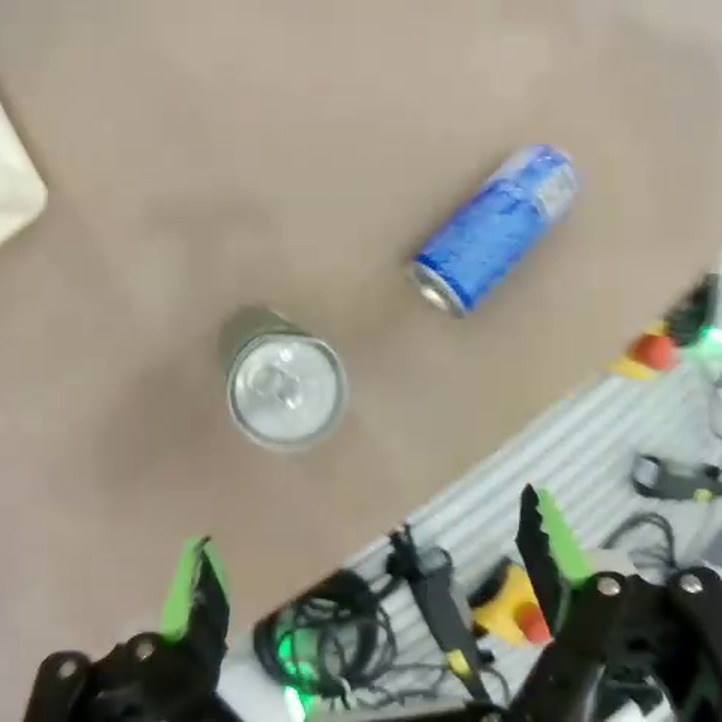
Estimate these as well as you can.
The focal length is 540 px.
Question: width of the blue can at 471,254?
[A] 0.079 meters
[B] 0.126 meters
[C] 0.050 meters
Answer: [C]

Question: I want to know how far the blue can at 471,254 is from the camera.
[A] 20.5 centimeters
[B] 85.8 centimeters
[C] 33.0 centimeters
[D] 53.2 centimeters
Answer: [C]

